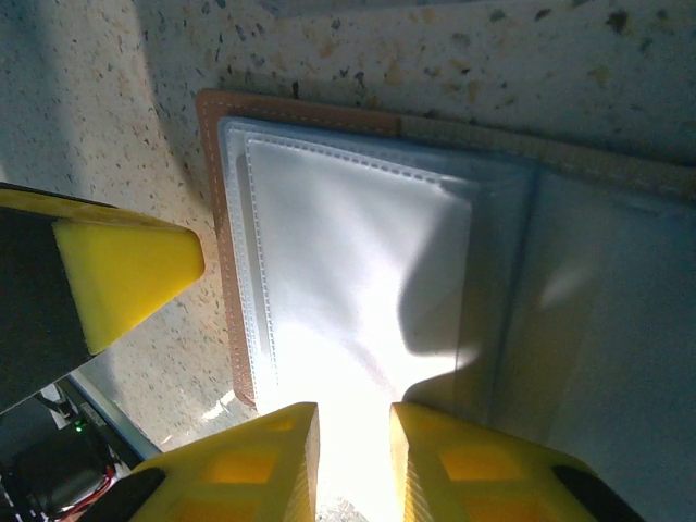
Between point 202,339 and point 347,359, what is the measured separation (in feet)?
0.318

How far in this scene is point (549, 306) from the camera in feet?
0.222

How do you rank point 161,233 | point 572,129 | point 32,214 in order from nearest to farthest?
point 572,129, point 32,214, point 161,233

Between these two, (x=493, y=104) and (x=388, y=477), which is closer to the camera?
(x=493, y=104)

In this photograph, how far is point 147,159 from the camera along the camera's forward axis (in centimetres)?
14.7

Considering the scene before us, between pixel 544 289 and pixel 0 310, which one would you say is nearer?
pixel 544 289

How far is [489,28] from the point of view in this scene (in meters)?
0.062

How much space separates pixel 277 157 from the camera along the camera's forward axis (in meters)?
0.087

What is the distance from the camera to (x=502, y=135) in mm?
67

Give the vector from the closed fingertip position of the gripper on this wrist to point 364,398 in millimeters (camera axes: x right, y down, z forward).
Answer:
(2, -3, 7)

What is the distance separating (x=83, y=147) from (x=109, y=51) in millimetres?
61

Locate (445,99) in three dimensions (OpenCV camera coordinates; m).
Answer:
(0.016, -0.028, 0.071)

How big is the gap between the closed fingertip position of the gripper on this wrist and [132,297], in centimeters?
6.8

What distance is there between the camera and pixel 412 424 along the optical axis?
0.078m

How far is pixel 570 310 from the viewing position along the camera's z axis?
0.217ft

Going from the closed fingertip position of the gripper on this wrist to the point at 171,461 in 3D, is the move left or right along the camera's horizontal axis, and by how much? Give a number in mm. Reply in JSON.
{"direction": "left", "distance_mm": 29}

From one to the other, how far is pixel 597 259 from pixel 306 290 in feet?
0.194

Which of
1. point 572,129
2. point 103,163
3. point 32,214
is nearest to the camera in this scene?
point 572,129

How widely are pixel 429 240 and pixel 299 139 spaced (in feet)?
0.109

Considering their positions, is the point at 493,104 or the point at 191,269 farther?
the point at 191,269

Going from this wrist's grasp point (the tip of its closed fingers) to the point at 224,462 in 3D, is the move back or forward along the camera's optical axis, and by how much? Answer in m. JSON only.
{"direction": "back", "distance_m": 0.023}

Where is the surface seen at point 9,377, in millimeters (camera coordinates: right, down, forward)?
(-81, 27, 100)

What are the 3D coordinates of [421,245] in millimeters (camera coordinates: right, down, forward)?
(12, -3, 71)

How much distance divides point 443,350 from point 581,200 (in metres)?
0.035

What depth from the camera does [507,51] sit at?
2.43 inches

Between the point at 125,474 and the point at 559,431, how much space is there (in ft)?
1.399

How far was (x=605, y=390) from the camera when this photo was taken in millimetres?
67
